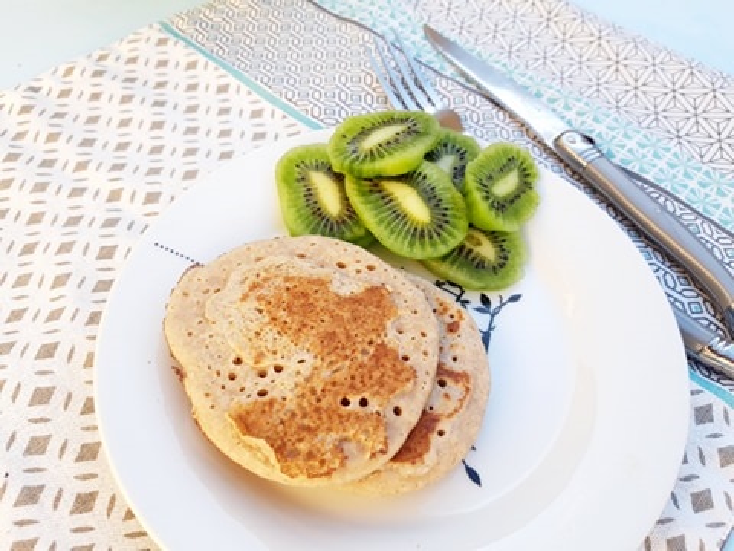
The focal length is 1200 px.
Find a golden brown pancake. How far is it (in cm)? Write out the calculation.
Location: (305, 358)
Opposite edges: (167, 306), (424, 404)
Apparent size = √((424 − 167)² + (404 − 306)²) = 275 px
Physical size ≈ 10.0 cm
Depth = focal length × physical size ÷ apparent size = 1200 × 10.0 ÷ 275 = 43.6 cm
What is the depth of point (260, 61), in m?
0.64
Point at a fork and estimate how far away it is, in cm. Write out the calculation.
Location: (410, 83)
Opposite edges: (375, 37), (457, 130)
Apparent size = √((457 − 375)² + (130 − 37)²) = 124 px
Physical size ≈ 6.3 cm
Depth = focal length × physical size ÷ apparent size = 1200 × 6.3 ÷ 124 = 61.0 cm
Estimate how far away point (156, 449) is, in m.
0.43
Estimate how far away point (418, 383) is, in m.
0.43
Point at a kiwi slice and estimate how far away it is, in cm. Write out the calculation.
Location: (412, 211)
Opposite edges: (346, 189), (467, 228)
Apparent size = √((467 − 346)² + (228 − 189)²) = 127 px
Physical size ≈ 5.3 cm
Depth = focal length × physical size ÷ apparent size = 1200 × 5.3 ÷ 127 = 50.1 cm
